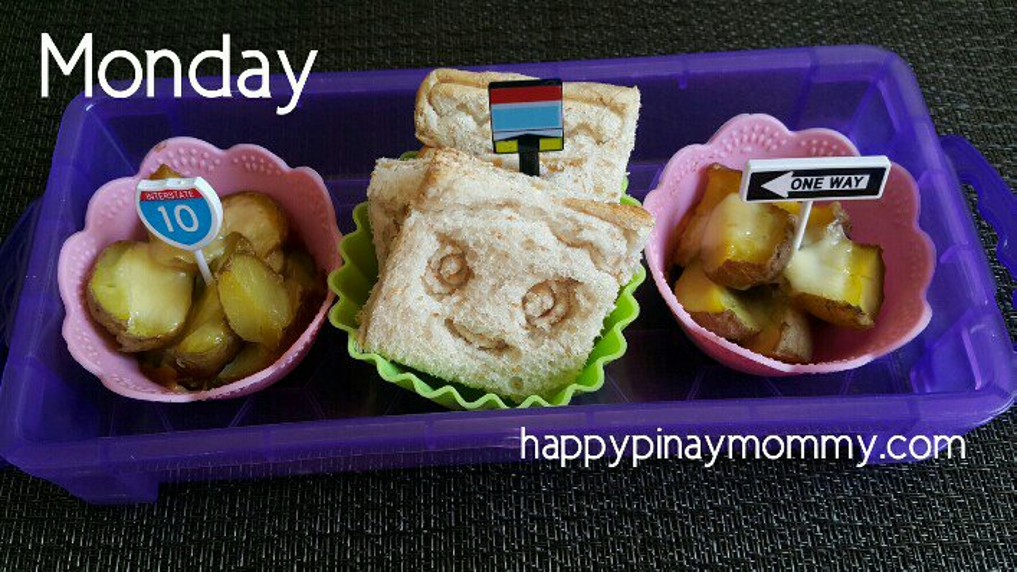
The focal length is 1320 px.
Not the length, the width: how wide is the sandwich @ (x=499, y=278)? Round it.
Around 7 centimeters
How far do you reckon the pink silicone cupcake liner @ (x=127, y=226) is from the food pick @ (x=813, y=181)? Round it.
Around 17 centimeters
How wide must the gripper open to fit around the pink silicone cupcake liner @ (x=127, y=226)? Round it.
Around 7 centimeters
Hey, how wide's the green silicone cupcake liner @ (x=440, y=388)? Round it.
Around 7 centimeters
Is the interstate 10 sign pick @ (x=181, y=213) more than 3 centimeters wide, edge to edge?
No
